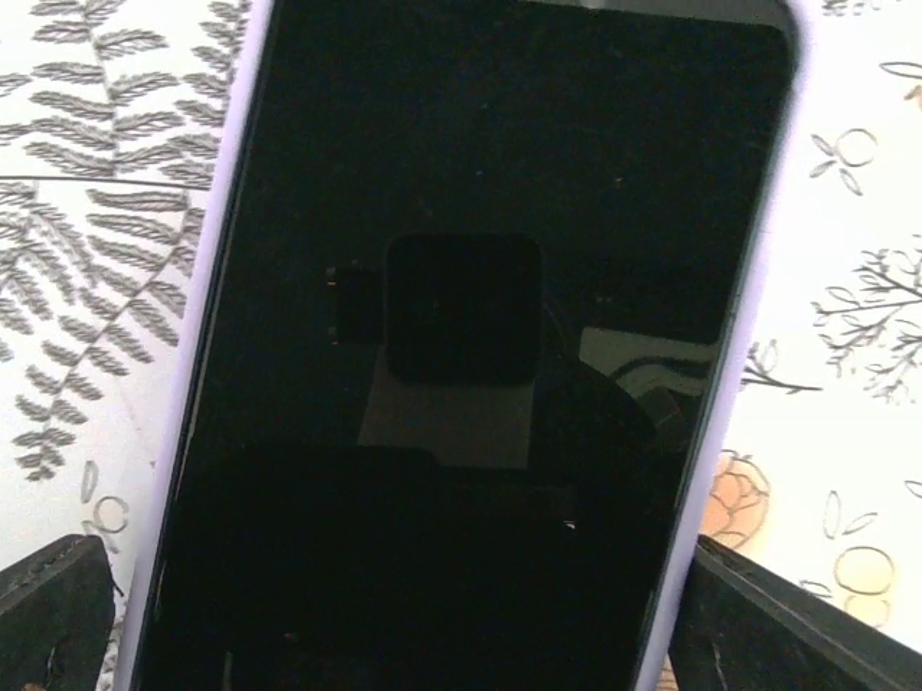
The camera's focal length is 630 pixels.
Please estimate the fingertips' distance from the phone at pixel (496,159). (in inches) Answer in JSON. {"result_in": 2.5}
